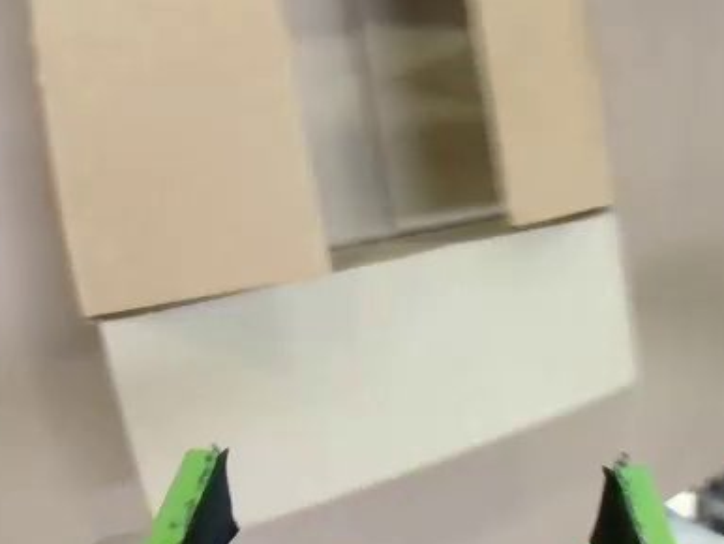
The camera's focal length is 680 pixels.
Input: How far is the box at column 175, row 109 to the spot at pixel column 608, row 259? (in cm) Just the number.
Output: 30.4
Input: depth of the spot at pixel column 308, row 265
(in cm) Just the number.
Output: 31.2
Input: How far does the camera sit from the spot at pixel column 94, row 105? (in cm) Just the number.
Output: 30.6
